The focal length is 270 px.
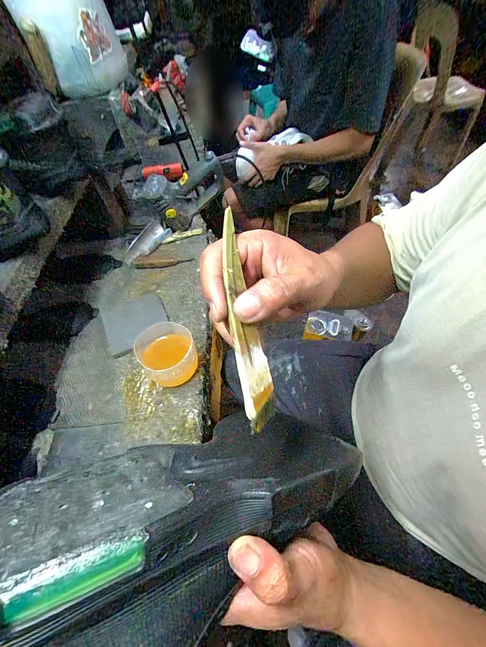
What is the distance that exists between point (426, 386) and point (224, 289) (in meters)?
0.226

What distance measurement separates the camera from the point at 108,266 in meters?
0.627

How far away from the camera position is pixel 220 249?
0.579ft

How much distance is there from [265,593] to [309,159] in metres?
1.043

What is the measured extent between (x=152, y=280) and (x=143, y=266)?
0.180 feet

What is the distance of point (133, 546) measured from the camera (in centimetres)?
13.2

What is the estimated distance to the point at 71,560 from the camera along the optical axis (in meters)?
0.122

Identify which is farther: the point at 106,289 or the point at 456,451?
the point at 106,289

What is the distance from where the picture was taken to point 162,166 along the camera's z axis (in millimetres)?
813

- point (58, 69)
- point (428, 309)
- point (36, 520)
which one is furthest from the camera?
point (58, 69)

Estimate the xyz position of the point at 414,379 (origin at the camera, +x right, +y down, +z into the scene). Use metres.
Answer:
(0.177, 0.057, 0.274)

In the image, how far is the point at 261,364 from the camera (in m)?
0.171

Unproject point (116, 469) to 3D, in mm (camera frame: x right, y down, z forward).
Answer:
(-85, 99, 179)

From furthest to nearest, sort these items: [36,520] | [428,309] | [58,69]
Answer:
[58,69] → [428,309] → [36,520]

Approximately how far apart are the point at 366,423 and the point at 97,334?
1.697ft

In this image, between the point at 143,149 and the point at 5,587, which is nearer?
the point at 5,587

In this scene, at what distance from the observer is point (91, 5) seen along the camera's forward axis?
43.7cm

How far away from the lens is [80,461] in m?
0.420

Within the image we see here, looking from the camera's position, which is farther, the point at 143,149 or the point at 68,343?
the point at 143,149

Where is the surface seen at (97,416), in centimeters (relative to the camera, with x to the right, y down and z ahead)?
(-24.9, 16.0, 45.5)

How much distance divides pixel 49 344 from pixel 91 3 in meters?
0.589

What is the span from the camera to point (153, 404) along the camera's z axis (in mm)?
452

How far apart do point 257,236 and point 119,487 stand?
18.7 centimetres
